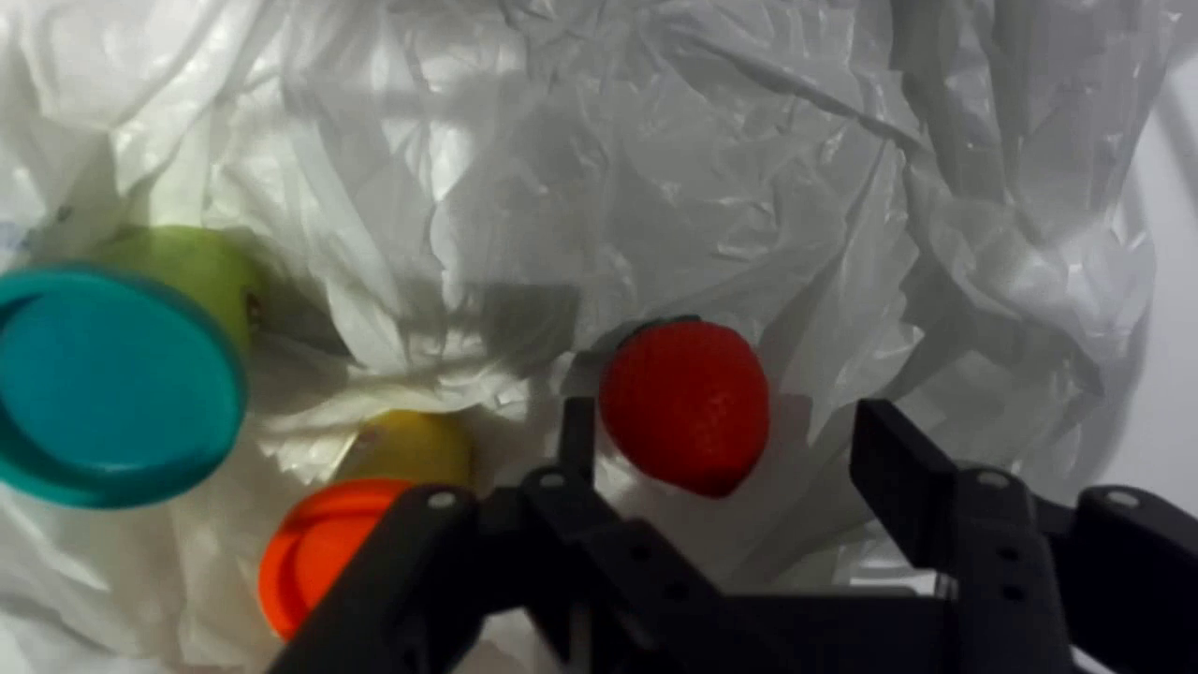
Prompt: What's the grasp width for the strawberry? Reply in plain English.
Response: The strawberry: about 4.4 centimetres.

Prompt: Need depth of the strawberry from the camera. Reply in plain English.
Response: About 16.8 centimetres from the camera.

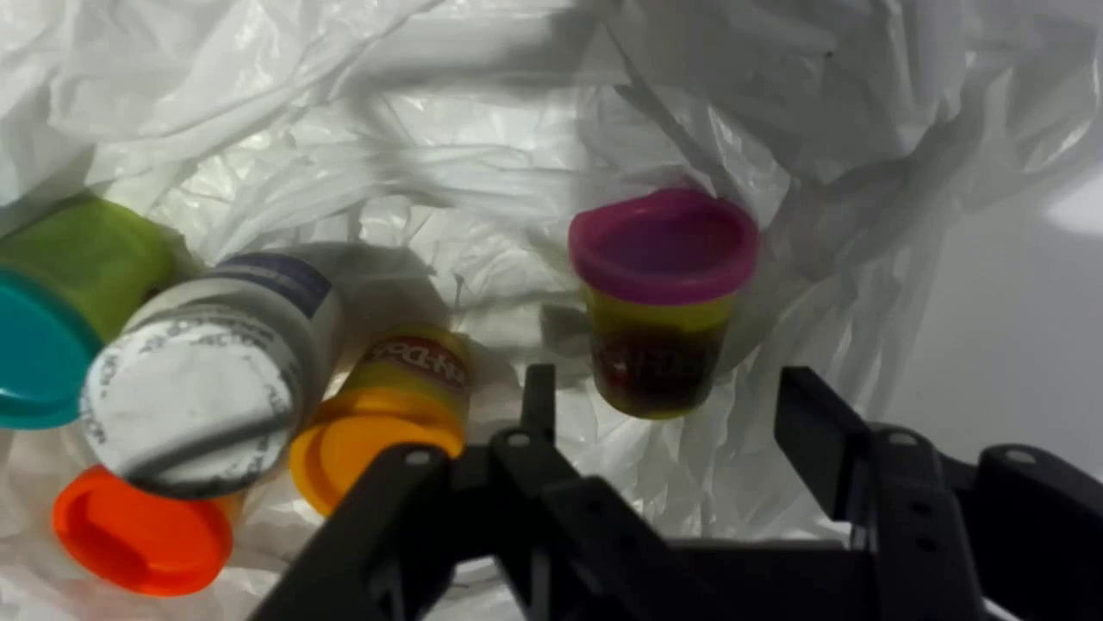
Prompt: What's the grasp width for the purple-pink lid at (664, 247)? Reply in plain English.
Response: The purple-pink lid at (664, 247): about 4.8 centimetres.

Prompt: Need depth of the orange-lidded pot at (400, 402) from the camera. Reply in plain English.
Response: About 17.1 centimetres from the camera.

